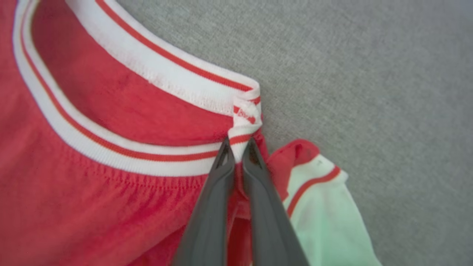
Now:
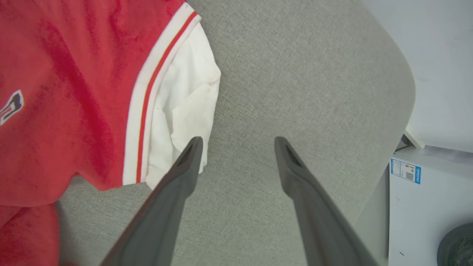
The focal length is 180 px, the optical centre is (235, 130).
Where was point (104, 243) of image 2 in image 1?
out of view
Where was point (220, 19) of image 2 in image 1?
[367, 150]
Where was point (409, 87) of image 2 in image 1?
out of view
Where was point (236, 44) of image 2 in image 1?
[390, 188]
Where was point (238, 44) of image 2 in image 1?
[393, 188]
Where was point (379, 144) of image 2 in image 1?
out of view
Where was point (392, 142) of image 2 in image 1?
out of view
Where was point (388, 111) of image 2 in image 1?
out of view
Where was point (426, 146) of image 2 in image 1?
out of view
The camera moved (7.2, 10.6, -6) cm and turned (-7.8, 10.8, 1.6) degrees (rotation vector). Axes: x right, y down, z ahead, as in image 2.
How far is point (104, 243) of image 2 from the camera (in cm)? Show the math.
In image 1: out of view, so can't triangulate
Depth by eye ≈ 18.2 cm
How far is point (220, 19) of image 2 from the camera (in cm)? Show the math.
In image 1: (367, 150)
Lens distortion: small
Without the rotation = (367, 150) rotated by (7.8, -10.8, -1.6) degrees = (320, 122)
Disparity in y = 122 − 19 = 103 px
Pixels from centre = 122 − 130 = -8 px
Depth = (focal length × move down − pixels from centre × move ahead) / disparity = (180 × 10.6 − (-8) × (-6)) / 103 = (1908 − 48) / 103 = 1860 / 103 = 18.1 cm
